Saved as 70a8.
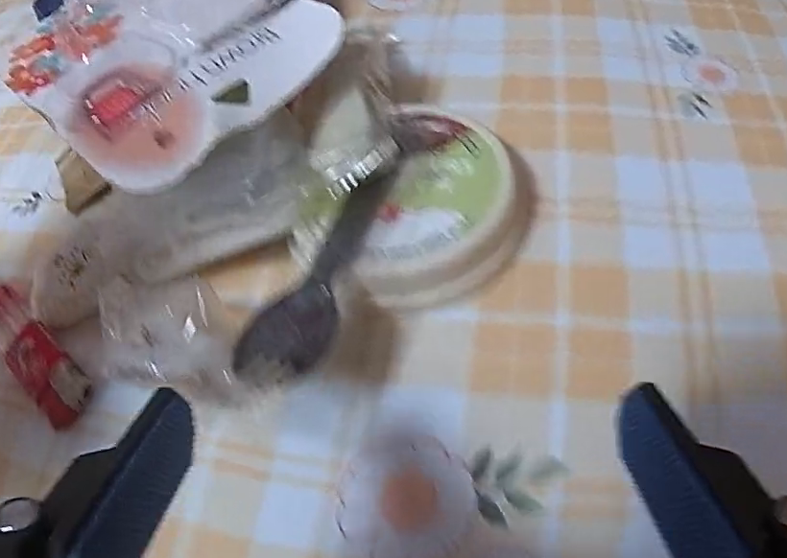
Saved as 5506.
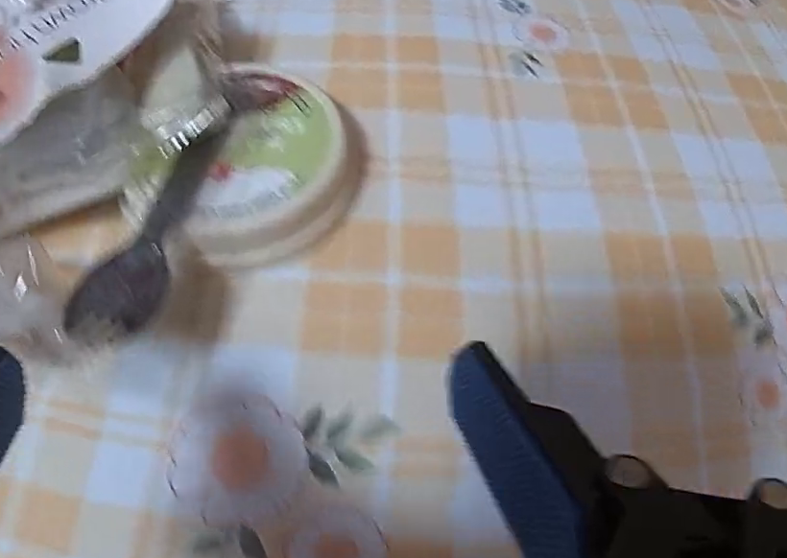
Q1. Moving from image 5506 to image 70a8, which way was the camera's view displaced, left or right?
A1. left

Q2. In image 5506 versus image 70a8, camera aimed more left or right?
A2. right

